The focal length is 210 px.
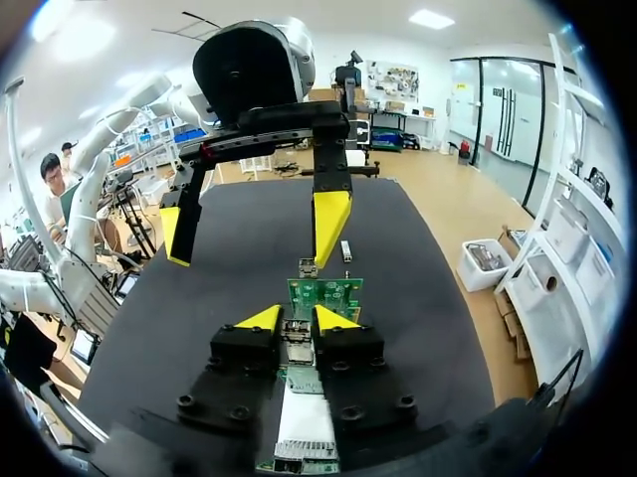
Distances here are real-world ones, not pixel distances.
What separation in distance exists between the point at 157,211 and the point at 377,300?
9.336 feet

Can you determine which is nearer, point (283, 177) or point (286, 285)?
point (286, 285)

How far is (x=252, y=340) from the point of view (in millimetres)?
73

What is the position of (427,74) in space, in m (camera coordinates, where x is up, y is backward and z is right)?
(3.130, -2.729, 2.416)

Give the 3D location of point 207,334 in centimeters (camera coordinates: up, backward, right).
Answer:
(-16.1, -27.6, -15.3)

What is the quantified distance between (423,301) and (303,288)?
0.234 metres

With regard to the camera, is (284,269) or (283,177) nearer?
(284,269)

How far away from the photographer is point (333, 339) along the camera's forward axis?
7.3 cm

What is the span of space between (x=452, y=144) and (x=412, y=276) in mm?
4446

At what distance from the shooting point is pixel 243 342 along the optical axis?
0.071 meters

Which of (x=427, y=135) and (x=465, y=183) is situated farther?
(x=427, y=135)

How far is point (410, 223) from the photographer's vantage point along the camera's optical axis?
46.2 centimetres

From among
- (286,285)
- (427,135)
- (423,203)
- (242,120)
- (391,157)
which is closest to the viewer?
(242,120)

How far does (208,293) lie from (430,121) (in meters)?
4.683

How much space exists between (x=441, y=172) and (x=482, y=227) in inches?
53.85

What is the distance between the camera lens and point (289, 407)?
18.6cm

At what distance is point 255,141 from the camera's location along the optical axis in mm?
148

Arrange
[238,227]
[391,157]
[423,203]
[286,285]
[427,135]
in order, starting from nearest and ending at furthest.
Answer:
[286,285] → [238,227] → [423,203] → [391,157] → [427,135]

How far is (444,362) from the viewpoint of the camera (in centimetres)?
20.3

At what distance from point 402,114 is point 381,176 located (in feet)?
5.888

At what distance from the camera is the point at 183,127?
11.987ft

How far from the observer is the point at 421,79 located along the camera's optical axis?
2.841 m

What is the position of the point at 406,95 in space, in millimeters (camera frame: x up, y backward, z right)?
(2653, -3110, 1971)
